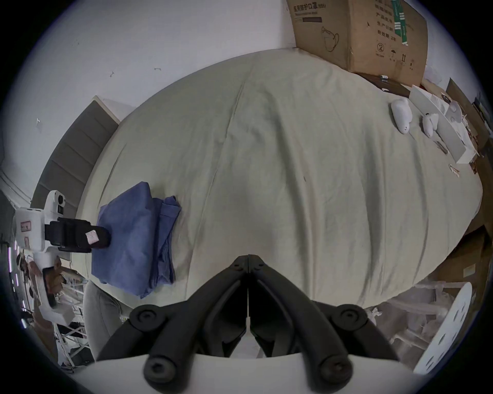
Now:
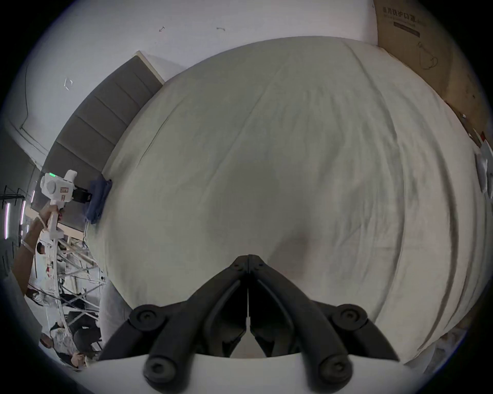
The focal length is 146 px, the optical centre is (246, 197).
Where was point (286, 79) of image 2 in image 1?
[180, 117]
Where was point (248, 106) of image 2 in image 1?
[154, 146]
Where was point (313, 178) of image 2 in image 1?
[167, 181]
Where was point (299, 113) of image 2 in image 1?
[173, 144]
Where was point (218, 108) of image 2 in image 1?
[141, 150]
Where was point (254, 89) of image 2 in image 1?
[161, 131]
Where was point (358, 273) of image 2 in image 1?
[180, 225]
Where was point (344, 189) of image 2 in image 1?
[178, 182]
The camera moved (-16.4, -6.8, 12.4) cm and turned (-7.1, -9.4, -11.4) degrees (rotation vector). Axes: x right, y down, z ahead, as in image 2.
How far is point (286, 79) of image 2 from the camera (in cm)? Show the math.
Match in image 1: (180, 117)
Lens distortion: too large to triangulate
Estimated depth ≈ 22.6 cm
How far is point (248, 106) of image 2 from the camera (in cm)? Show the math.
Match in image 1: (154, 146)
Lens distortion: too large to triangulate
Estimated depth ≈ 21.9 cm
